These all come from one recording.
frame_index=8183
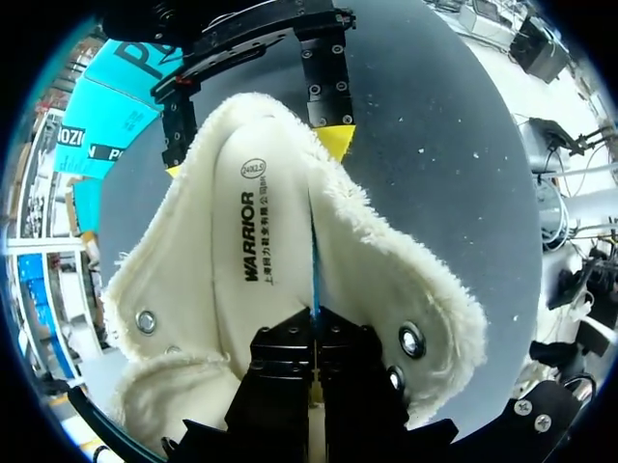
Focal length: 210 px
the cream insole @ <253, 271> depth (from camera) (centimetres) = 10.3
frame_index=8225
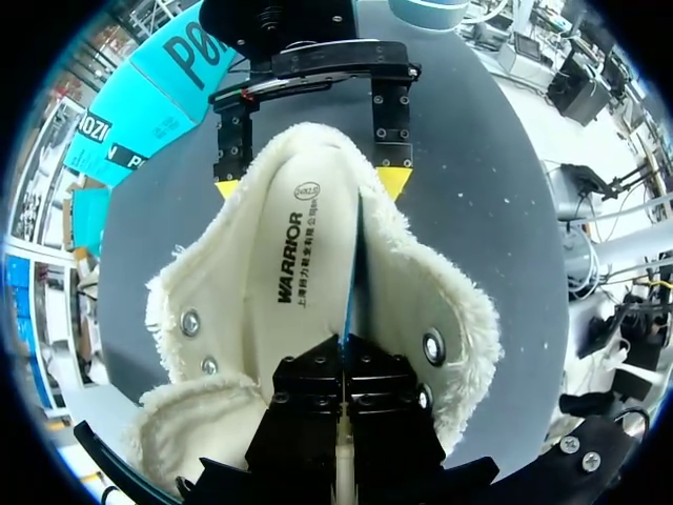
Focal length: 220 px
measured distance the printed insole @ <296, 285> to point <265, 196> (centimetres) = 5.5
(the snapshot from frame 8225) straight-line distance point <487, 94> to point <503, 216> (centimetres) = 15.8
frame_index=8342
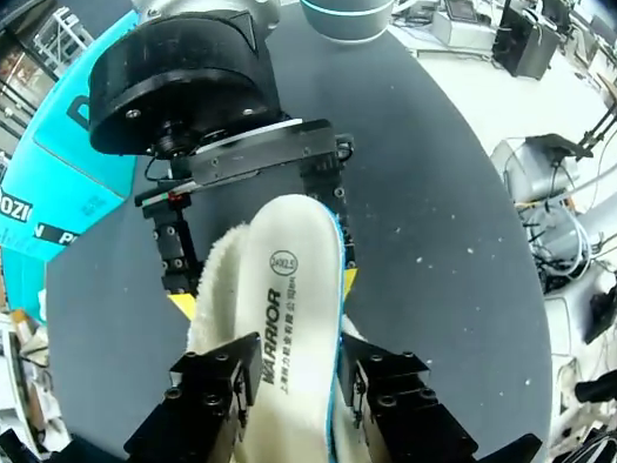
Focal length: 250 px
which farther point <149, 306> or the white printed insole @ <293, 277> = point <149, 306>
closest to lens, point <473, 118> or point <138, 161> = point <138, 161>
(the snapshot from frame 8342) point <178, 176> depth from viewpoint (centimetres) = 13.1
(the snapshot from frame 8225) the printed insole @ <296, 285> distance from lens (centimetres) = 11.2
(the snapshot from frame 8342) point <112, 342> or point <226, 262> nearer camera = point <226, 262>
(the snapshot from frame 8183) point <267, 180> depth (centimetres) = 10.2
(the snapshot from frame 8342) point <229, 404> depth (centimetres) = 5.9
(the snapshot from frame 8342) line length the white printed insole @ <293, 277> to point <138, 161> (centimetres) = 26.6
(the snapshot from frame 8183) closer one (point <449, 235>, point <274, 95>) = point <449, 235>
